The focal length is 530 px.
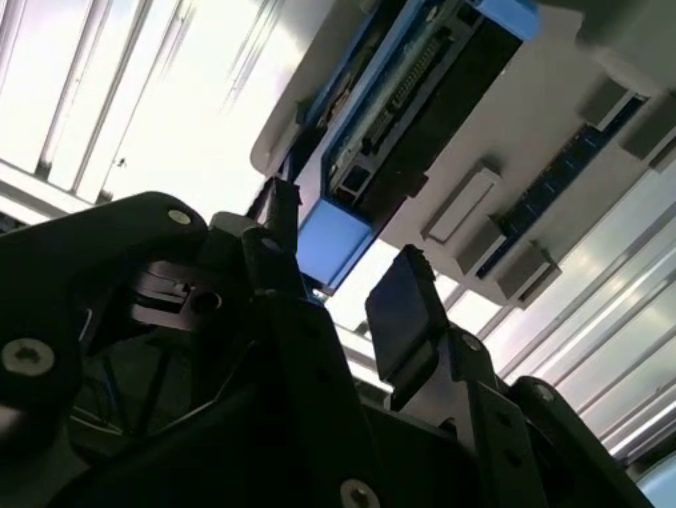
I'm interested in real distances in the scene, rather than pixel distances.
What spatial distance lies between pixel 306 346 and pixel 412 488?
0.027 meters

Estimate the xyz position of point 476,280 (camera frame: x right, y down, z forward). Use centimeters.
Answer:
(9.3, 1.8, 36.1)

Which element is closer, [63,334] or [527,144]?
[63,334]

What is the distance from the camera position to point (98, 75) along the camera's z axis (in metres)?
0.294

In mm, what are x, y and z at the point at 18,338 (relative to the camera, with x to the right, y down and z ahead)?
(-42, 11, 66)

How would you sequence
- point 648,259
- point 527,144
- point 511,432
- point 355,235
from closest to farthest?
point 511,432 < point 355,235 < point 527,144 < point 648,259

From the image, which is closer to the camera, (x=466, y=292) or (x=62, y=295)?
(x=62, y=295)

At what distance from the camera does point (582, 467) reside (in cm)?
10.3

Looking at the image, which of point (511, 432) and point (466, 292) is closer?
point (511, 432)

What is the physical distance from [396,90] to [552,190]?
7.33 inches

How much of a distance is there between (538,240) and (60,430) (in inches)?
12.97

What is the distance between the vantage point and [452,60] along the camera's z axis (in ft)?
0.491

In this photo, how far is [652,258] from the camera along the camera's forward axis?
1.209 ft

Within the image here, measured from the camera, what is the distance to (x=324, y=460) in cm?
6.8

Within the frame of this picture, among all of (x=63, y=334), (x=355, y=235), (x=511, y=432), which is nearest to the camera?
(x=63, y=334)

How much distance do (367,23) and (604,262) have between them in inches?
9.12

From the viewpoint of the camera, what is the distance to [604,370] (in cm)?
41.7

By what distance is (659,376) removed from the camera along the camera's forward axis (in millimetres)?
423

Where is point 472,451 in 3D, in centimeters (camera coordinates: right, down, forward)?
(2.2, 3.3, 8.7)

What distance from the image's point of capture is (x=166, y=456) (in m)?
0.067

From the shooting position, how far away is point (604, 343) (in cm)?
40.4

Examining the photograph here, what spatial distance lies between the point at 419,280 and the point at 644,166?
25.4 centimetres

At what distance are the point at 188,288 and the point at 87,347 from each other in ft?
0.072
